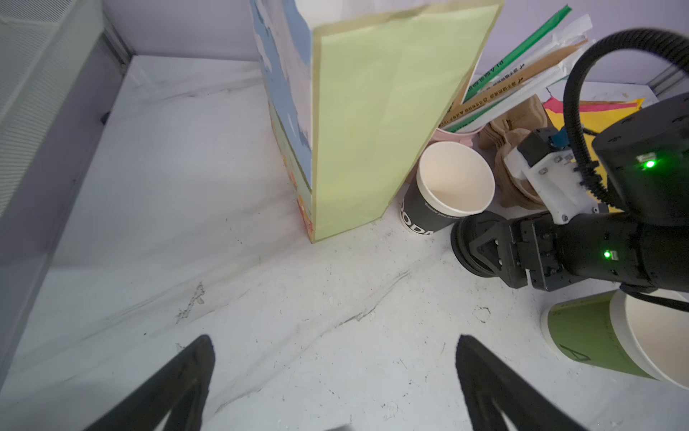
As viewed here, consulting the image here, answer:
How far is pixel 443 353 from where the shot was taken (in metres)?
0.30

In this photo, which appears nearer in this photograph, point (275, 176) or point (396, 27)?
point (396, 27)

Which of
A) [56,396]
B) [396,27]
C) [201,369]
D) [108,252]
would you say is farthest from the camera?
[108,252]

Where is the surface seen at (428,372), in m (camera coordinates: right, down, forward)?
(0.110, 0.181, 0.292)

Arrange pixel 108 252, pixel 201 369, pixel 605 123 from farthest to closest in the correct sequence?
pixel 605 123 > pixel 108 252 > pixel 201 369

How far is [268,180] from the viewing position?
37.2 centimetres

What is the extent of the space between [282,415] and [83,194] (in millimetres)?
381

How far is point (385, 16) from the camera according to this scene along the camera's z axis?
0.351 ft

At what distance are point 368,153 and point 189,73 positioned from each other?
1.420 ft

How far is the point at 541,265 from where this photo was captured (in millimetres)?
230

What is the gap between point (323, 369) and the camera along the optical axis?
0.28 meters

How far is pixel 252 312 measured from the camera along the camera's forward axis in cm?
30.0

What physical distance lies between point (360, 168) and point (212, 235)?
9.36 inches

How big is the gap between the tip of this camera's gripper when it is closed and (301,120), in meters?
0.13

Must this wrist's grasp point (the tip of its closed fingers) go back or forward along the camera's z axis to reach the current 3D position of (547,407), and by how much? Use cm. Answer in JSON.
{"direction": "back", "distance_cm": 3.3}

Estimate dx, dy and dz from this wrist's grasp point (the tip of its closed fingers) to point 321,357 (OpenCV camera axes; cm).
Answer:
(-1.9, 11.1, 19.4)

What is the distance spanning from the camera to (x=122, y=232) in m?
0.32

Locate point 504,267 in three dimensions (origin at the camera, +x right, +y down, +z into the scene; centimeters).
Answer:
(18.2, 5.6, 26.4)

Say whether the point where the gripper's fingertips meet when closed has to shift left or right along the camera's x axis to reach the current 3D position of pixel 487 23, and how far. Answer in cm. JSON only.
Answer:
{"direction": "right", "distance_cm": 8.1}

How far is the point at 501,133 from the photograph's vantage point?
378mm

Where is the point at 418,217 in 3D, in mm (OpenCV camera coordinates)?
(104, 6, 315)

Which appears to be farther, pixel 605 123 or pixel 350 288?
pixel 605 123

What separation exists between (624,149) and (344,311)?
0.925 ft

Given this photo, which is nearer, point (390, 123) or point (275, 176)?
point (390, 123)

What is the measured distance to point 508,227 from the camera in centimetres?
25.2

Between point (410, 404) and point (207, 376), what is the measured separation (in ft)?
0.90

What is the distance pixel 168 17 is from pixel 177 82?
0.11m
